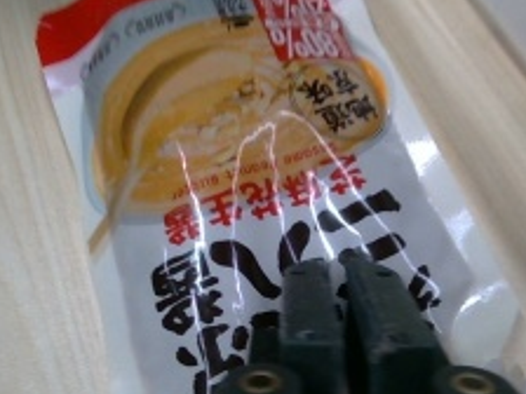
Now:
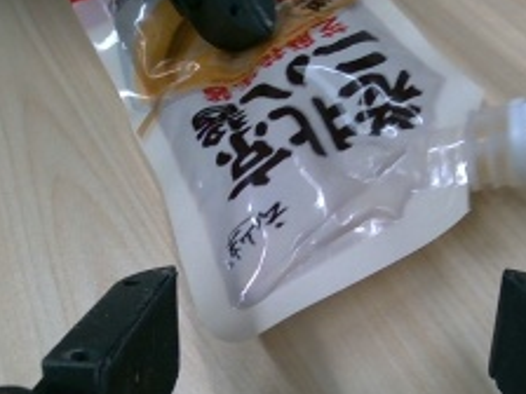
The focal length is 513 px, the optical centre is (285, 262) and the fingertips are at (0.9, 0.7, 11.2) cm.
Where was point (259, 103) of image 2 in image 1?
[240, 284]
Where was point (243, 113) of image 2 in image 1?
[215, 286]
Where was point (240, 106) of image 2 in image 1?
[211, 266]
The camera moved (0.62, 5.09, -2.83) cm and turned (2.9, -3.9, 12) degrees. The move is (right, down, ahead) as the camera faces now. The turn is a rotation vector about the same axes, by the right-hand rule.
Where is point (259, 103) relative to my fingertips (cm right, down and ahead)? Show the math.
Match in image 1: (240, 284)
Lens distortion: small
With the camera's turn undone = (240, 284) rotated by (-2.9, 3.9, -12) degrees = (283, 315)
Shift in y = 315 − 103 = 212 px
Pixels from centre = 315 − 262 = 53 px
Depth = (focal length × move down − pixels from centre × move ahead) ÷ shift = (513 × 5.09 − 53 × (-2.83)) ÷ 212 = (2611.17 − (-149.99)) ÷ 212 = 2761.16 ÷ 212 = 13.0 cm
Right of the camera = (x − centre x) × depth ÷ focal length = (259 − 285) × 13.0 ÷ 513 = -0.7 cm
Down from the camera = (y − centre y) × depth ÷ focal length = (103 − 262) × 13.0 ÷ 513 = -4.0 cm
From the fingertips = (right, down, depth) − fingertips = (-0.7, -4.0, 13.0) − (0.9, 0.7, 11.2) = (-1.6, -4.7, 1.8) cm
Between the fingers? no
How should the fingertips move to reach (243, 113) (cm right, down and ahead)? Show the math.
Match in image 1: (215, 286)
Lens distortion: small
With the camera's turn undone = (215, 286) rotated by (-2.9, 3.9, -12) degrees = (259, 322)
Shift in y = 322 − 113 = 209 px
Pixels from centre = 322 − 262 = 60 px
Depth = (focal length × move down − pixels from centre × move ahead) ÷ shift = (513 × 5.09 − 60 × (-2.83)) ÷ 209 = (2611.17 − (-169.8)) ÷ 209 = 2780.97 ÷ 209 = 13.3 cm
Right of the camera = (x − centre x) × depth ÷ focal length = (243 − 285) × 13.3 ÷ 513 = -1.1 cm
Down from the camera = (y − centre y) × depth ÷ focal length = (113 − 262) × 13.3 ÷ 513 = -3.9 cm
From the fingertips = (right, down, depth) − fingertips = (-1.1, -3.9, 13.3) − (0.9, 0.7, 11.2) = (-2.0, -4.6, 2.1) cm
Between the fingers? no
